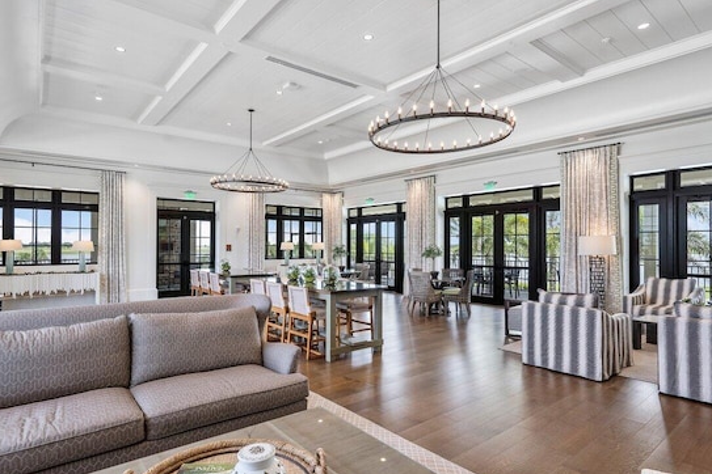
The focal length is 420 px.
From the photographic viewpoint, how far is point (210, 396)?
8.94 feet

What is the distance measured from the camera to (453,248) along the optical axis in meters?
11.1

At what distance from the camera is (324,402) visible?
398cm

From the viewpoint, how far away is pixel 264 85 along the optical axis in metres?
6.91

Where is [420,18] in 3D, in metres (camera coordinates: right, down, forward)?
(0.73, -2.51, 4.82)

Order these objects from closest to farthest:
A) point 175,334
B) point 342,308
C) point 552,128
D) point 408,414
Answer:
point 175,334 → point 408,414 → point 342,308 → point 552,128

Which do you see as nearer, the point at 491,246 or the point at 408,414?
the point at 408,414

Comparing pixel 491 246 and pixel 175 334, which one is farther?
pixel 491 246

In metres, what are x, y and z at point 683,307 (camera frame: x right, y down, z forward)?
(3.22, 0.69, 4.34)

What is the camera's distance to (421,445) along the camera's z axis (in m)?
3.18

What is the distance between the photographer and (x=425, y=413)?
12.5ft

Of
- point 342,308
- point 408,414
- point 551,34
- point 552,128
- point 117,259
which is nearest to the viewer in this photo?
point 408,414

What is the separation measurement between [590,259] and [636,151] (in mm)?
2036

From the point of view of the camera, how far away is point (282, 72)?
632cm

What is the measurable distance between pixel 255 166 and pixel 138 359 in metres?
9.20

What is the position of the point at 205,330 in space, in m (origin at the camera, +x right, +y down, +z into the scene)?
(-1.18, 0.73, 3.27)

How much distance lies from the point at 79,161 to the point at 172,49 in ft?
17.1

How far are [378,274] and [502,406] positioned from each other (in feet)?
30.4

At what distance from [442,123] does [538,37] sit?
13.4ft

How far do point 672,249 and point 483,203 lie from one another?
3.92 m

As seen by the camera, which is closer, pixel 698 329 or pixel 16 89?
pixel 698 329

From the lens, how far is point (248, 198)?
11.9 m

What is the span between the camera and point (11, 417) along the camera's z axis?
2.30 meters
